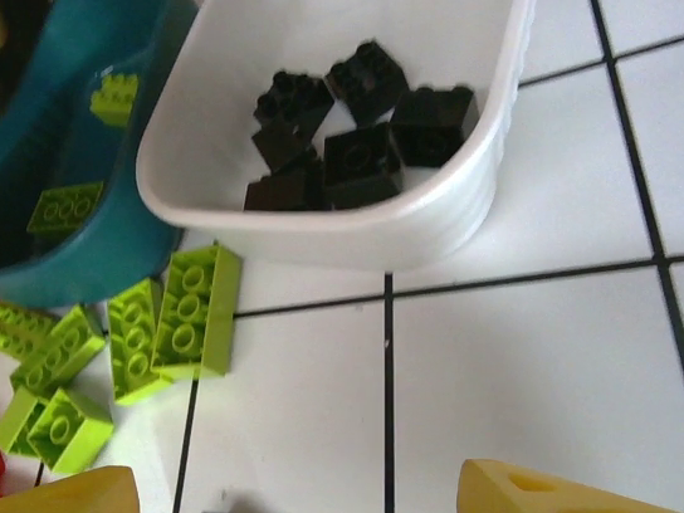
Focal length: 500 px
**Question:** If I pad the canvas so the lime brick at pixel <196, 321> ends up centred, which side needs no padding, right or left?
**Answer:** right

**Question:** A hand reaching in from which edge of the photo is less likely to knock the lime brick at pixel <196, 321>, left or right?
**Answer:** right

